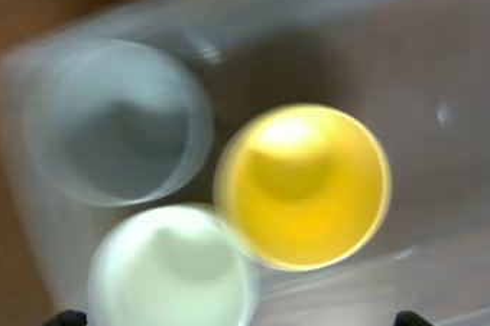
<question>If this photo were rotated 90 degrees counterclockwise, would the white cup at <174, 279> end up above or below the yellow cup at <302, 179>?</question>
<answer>Below</answer>
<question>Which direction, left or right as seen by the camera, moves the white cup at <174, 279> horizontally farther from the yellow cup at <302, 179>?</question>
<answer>Left</answer>
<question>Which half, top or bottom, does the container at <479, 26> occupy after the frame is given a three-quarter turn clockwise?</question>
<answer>Top</answer>
